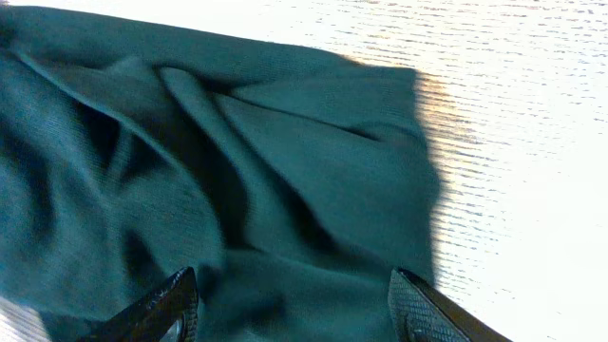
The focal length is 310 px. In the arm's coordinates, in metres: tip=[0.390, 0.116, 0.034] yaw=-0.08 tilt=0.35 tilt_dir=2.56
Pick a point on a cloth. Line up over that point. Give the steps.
Cloth: at (212, 152)
Going straight down, the gripper lands at: (327, 233)
Error right in the image ≈ -0.053 m
Error up in the image ≈ 0.031 m
Image right, in the arm's axes = (cos(yaw), sin(yaw)) = (cos(-0.08), sin(-0.08)) = (0.997, -0.080)
Image up, in the arm's axes = (-sin(yaw), cos(yaw)) = (0.080, 0.997)
Move = error right × image right + error up × image up = -0.053 × (0.997, -0.080) + 0.031 × (0.080, 0.997) = (-0.050, 0.035) m
Target = tip + move = (0.390, 0.116) + (-0.050, 0.035) = (0.340, 0.151) m
Length of the move = √((-0.050)² + 0.035²) = 0.061 m
Lined up before the move (within 0.02 m)? 0.061 ≥ 0.02, so no
